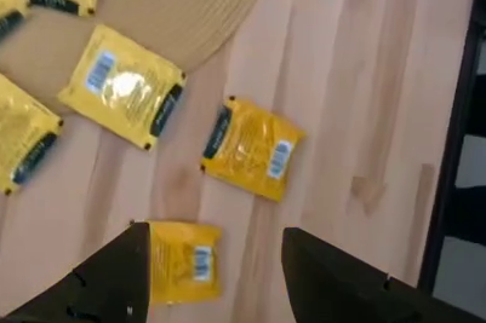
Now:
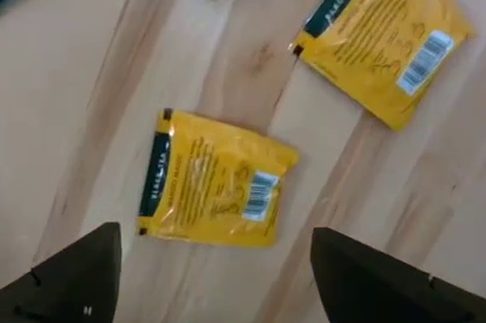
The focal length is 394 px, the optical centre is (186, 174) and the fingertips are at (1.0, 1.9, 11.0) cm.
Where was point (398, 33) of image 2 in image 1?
[258, 146]
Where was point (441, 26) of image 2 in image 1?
[282, 136]
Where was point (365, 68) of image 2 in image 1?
[246, 170]
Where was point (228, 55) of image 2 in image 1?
[161, 180]
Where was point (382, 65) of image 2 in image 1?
[255, 166]
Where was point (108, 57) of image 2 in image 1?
[89, 198]
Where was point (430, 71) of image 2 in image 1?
[284, 163]
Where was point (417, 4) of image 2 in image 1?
[264, 128]
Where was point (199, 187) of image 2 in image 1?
[162, 265]
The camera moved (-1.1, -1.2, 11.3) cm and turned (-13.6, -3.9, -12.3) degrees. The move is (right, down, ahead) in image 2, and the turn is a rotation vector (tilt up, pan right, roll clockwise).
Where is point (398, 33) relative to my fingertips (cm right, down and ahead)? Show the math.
Same point in image 1: (258, 146)
Lens distortion: small
Without the rotation = (258, 146) rotated by (13.6, 3.9, 12.3) degrees = (305, 68)
Shift in x = 305 − 398 = -93 px
Pixels from centre = 305 − 186 = 119 px
Depth = (focal length × move right − pixels from centre × move ahead) ÷ shift = (394 × (-1.1) − 119 × 11.3) ÷ (-93) = (-433.4 − 1344.7) ÷ (-93) = -1778.1 ÷ (-93) = 19.1 cm
Right of the camera = (x − centre x) × depth ÷ focal length = (398 − 186) × 19.1 ÷ 394 = 10.3 cm
Down from the camera = (y − centre y) × depth ÷ focal length = (33 − 174) × 19.1 ÷ 394 = -6.8 cm
Offset = (right, down, depth) − fingertips = (10.3, -6.8, 19.1) − (1.0, 1.9, 11.0) = (9.3, -8.7, 8.1) cm
Between the fingers? no
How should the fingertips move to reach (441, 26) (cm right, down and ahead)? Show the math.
Same point in image 1: (282, 136)
Lens distortion: small
Without the rotation = (282, 136) rotated by (13.6, 3.9, 12.3) degrees = (333, 63)
Shift in x = 333 − 441 = -108 px
Pixels from centre = 333 − 186 = 147 px
Depth = (focal length × move right − pixels from centre × move ahead) ÷ shift = (394 × (-1.1) − 147 × 11.3) ÷ (-108) = (-433.4 − 1661.1) ÷ (-108) = -2094.5 ÷ (-108) = 19.4 cm
Right of the camera ≈ 12.8 cm
Down from the camera ≈ -7.4 cm
Offset = (right, down, depth) − fingertips = (12.8, -7.4, 19.4) − (1.0, 1.9, 11.0) = (11.8, -9.3, 8.4) cm
Between the fingers? no
